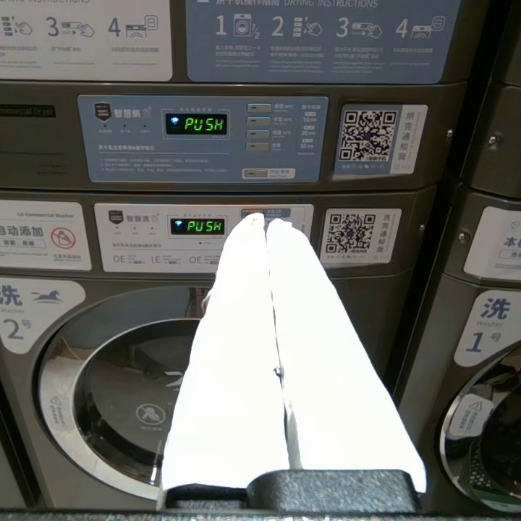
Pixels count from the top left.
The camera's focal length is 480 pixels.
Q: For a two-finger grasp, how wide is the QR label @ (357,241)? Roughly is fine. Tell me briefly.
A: To grasp the QR label @ (357,241), the gripper must open about 10cm.
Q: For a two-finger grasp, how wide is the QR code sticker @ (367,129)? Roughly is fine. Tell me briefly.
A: To grasp the QR code sticker @ (367,129), the gripper must open about 6cm.
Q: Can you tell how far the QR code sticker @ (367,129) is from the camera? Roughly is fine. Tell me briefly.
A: In camera coordinates, the QR code sticker @ (367,129) has a depth of 57cm.
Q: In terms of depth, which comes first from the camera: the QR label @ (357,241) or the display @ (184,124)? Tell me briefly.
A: For the QR label @ (357,241) versus the display @ (184,124), closer to the camera is the display.
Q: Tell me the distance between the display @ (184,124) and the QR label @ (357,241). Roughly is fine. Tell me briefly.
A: Going straight from the display @ (184,124) to the QR label @ (357,241) covers 28cm.
